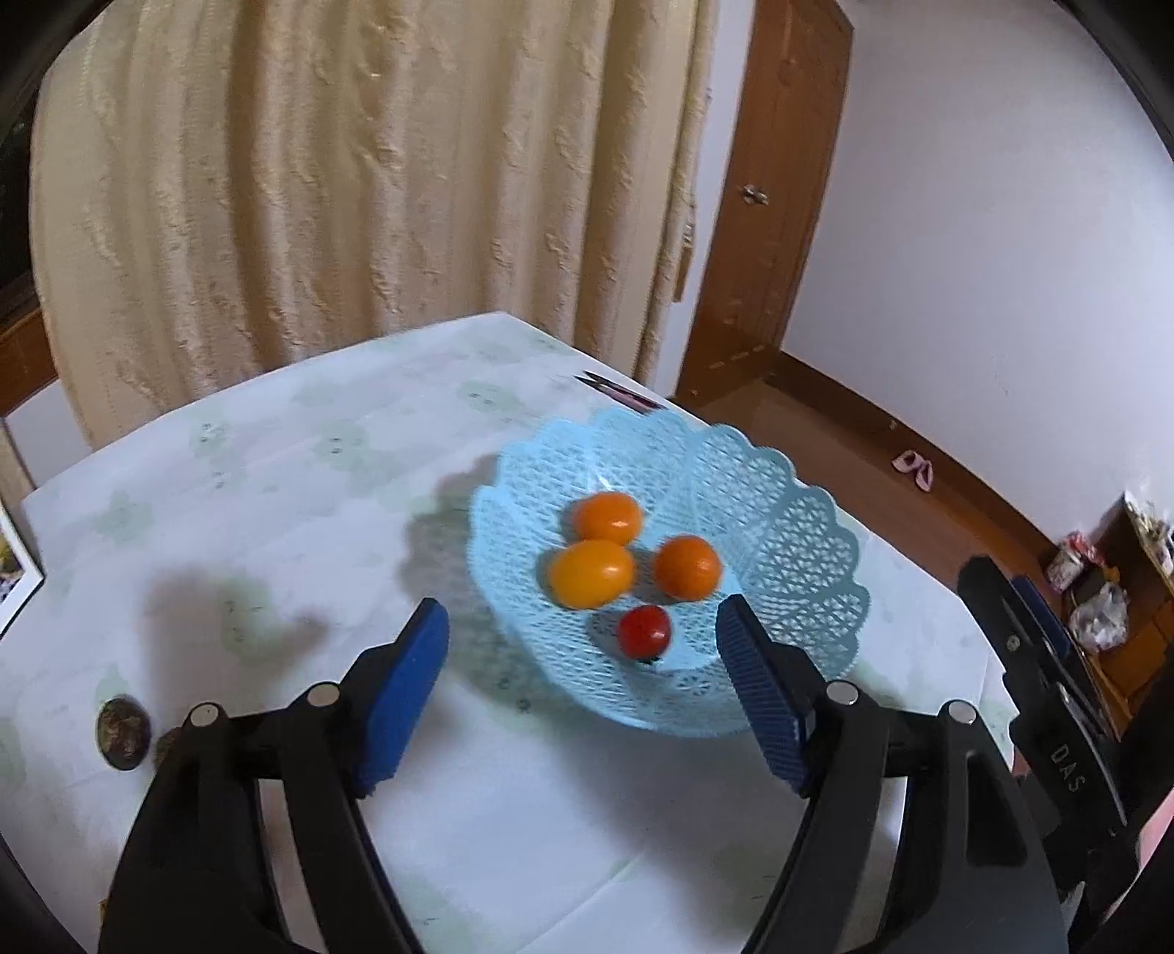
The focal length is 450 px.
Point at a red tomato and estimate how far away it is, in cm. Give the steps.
Position in the image: (646, 630)
Opposite edges: (617, 633), (670, 633)
Span in the image = 670 - 617 = 53 px
Real span ~ 2.6 cm
Distance = focal length * real span / span in the image = 450 * 2.6 / 53 = 22.1 cm
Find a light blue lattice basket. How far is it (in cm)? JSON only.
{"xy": [711, 485], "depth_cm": 30.2}
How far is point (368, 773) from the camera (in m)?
0.059
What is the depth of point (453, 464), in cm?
32.4
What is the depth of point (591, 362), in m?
0.476
